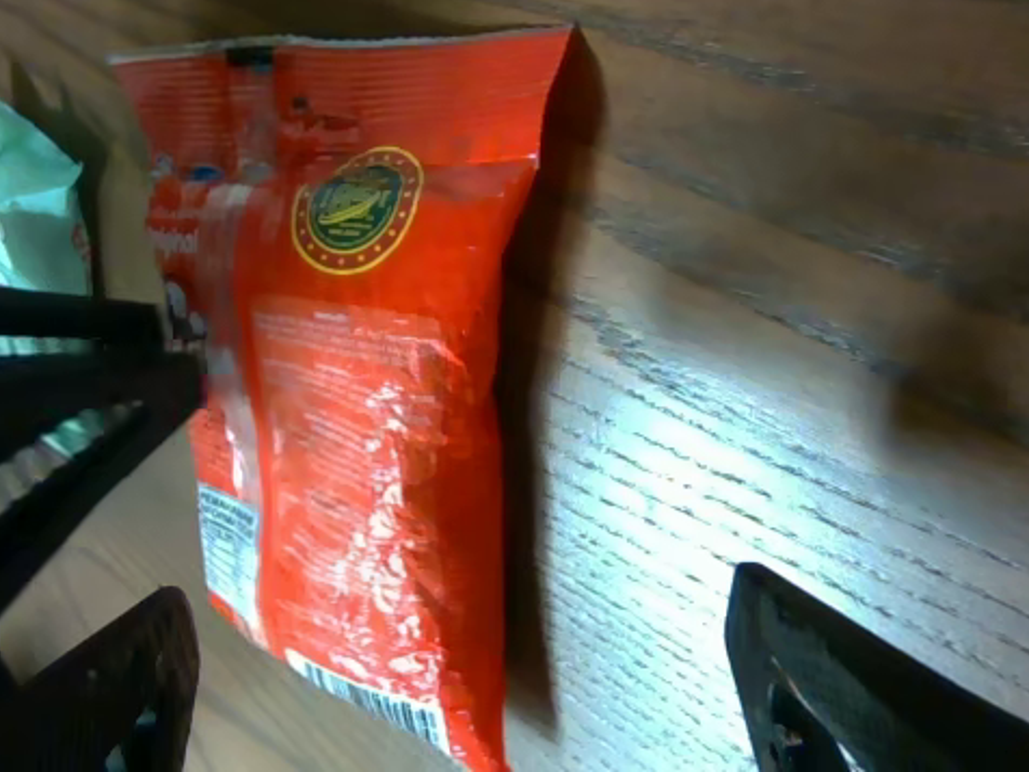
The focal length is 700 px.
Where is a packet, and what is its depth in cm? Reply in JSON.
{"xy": [346, 148], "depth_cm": 14.3}
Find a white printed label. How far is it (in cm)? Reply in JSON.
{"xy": [418, 716], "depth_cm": 15.2}
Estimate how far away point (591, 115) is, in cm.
12.6
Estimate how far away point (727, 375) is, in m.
0.121
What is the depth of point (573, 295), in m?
0.136
